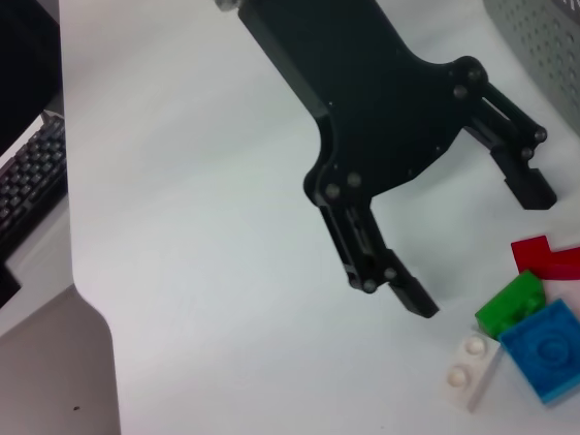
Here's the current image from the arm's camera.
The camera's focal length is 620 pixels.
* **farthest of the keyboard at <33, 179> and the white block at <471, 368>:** The keyboard.
